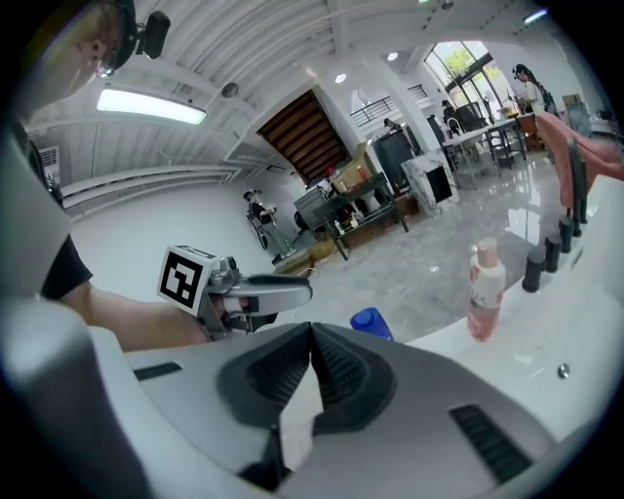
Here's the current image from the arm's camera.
| nearest pick (pixel <279, 267>, pixel <328, 303>) | pixel <328, 303> |
| range offset pixel <290, 266> behind pixel <322, 317> | 1.40 m |
| depth of pixel <234, 193> | 3.04 m |
